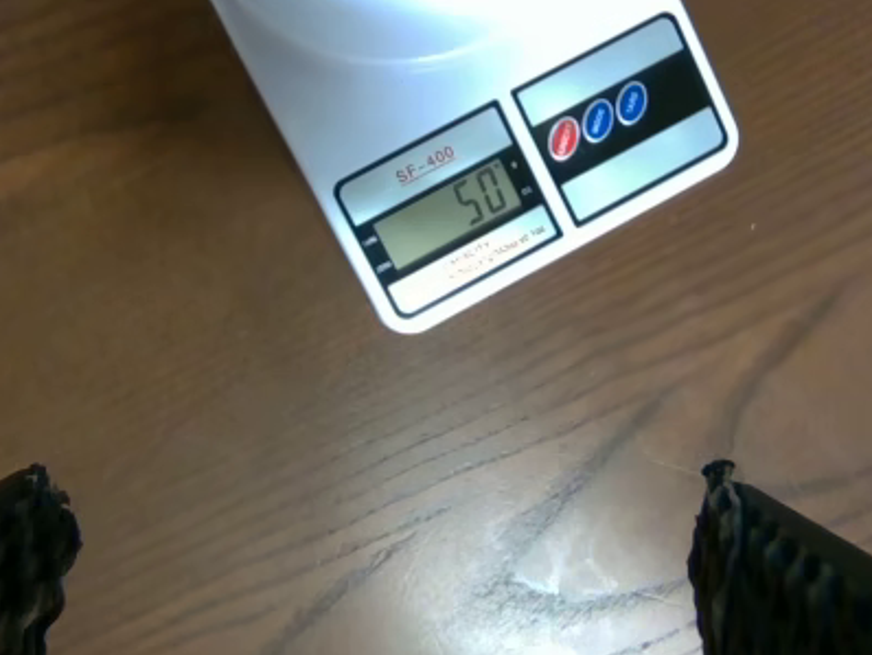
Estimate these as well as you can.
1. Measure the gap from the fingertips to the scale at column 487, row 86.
0.19 m.
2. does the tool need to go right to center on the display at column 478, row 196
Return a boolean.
True
